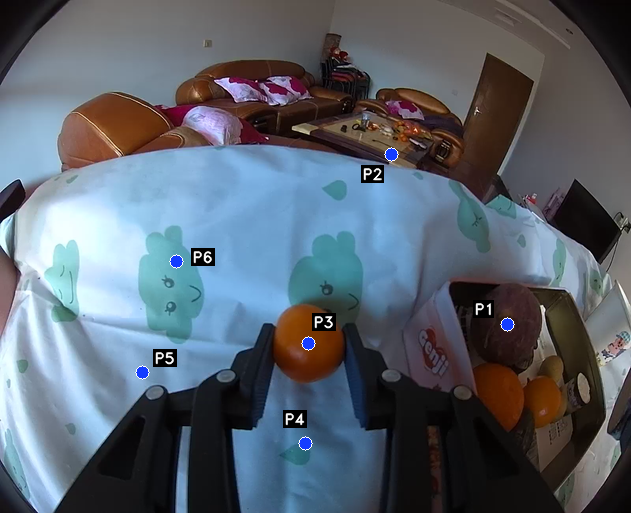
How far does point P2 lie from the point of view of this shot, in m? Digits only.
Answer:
1.244
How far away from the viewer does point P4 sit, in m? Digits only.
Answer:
0.094
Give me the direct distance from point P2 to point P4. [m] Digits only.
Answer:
1.462
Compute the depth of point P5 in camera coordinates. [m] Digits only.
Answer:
0.101
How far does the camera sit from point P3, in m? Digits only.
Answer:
0.099
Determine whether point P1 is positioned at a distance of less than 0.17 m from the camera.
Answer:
yep
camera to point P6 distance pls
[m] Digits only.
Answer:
0.119
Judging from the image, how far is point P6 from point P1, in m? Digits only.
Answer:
0.183
